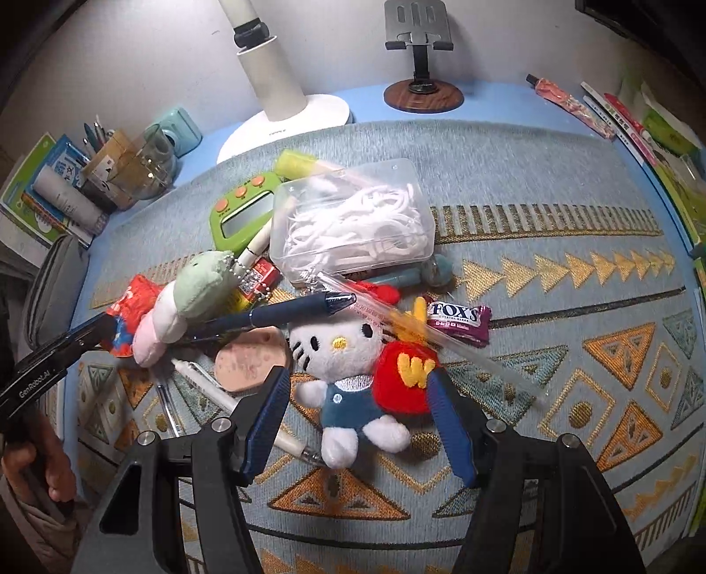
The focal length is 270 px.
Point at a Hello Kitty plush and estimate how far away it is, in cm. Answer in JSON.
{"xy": [339, 349], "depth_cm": 12.1}
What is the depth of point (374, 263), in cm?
14.5
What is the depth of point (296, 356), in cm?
13.2
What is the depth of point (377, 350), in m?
0.122
